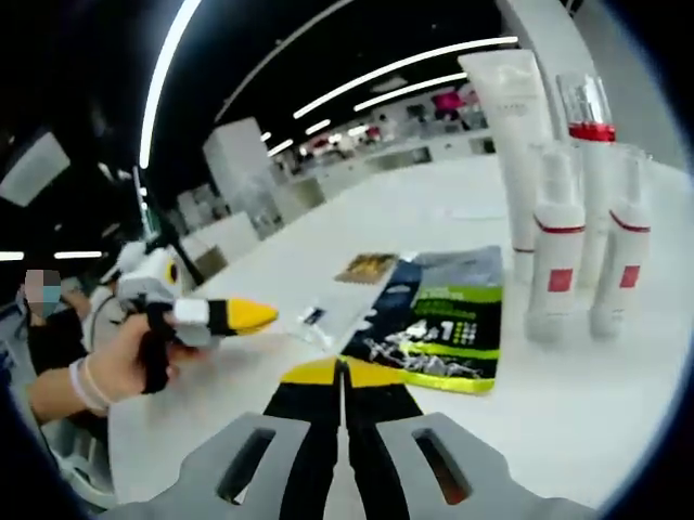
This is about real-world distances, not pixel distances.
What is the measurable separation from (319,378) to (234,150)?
13.750 ft

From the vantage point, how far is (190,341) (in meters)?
0.17

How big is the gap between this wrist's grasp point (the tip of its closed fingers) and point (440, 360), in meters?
0.06

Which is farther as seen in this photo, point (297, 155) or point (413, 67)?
point (297, 155)

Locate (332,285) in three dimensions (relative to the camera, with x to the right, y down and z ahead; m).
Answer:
(-0.015, 0.032, 0.280)

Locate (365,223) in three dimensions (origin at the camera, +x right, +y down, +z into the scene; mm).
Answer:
(40, -67, 429)

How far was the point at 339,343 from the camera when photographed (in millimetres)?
189

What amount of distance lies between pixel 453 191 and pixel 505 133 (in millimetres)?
339

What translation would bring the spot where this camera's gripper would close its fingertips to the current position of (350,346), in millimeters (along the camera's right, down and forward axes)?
(-6, 16, 52)

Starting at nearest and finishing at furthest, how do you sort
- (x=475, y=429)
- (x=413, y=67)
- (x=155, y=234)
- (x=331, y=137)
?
(x=475, y=429), (x=155, y=234), (x=413, y=67), (x=331, y=137)

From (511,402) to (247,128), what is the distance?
4562mm

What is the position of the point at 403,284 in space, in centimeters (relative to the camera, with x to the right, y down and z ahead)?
(5.9, 2.5, 22.3)

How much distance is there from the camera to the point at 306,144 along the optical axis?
156.91 inches

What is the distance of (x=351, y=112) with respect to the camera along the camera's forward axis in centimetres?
347.6

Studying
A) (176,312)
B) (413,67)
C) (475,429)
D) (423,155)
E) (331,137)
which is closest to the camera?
(475,429)

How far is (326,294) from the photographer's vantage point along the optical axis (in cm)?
26.8

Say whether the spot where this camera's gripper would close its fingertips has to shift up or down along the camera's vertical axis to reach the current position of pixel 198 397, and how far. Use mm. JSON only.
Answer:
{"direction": "down", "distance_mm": 89}

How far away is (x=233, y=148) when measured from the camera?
10.799 ft

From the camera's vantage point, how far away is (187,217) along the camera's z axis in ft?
12.39

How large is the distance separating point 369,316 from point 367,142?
12.876ft

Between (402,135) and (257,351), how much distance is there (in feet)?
12.86

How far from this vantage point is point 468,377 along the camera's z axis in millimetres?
114

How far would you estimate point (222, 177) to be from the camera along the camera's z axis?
135.74 inches

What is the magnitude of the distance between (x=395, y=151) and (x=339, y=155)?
1887mm

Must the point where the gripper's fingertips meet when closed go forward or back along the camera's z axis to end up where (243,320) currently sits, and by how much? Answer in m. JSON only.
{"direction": "forward", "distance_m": 0.044}

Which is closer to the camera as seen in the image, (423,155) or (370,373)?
(370,373)
